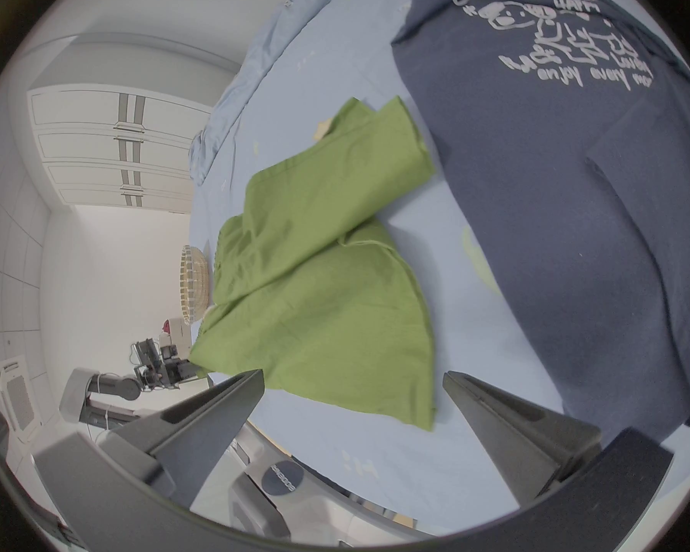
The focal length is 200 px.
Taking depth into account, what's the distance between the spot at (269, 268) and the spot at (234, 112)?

The distance is about 70.2 cm.

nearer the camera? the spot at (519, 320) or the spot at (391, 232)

Closer: the spot at (519, 320)

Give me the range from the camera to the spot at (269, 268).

I'd say 20.5 cm.

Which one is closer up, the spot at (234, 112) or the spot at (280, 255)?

It's the spot at (280, 255).

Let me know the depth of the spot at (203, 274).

It's 52.6 cm away.

